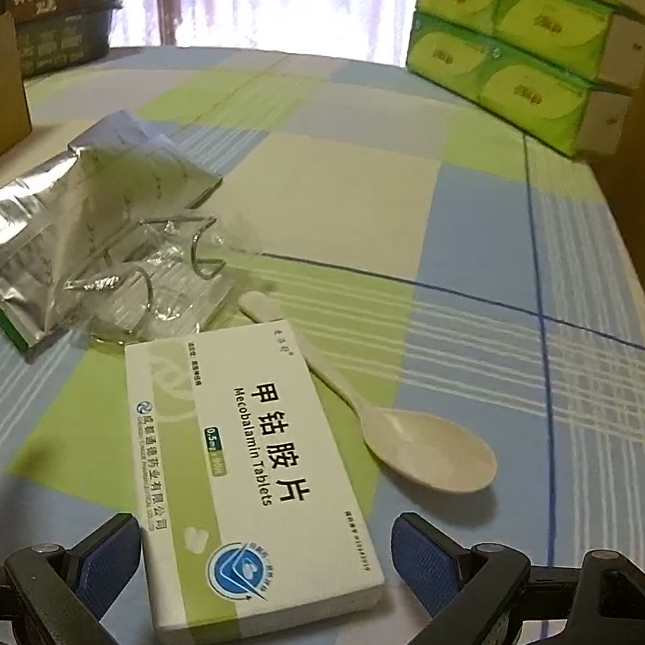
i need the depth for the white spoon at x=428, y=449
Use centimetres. The camera is 19.2 centimetres from the white spoon at x=428, y=449.
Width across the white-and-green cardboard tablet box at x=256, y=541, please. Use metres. 0.070 metres or so.
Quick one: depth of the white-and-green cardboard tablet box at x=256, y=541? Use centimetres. That's 15.8 centimetres.
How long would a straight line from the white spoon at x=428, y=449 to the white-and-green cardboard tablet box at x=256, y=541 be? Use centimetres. They're about 7.7 centimetres apart.
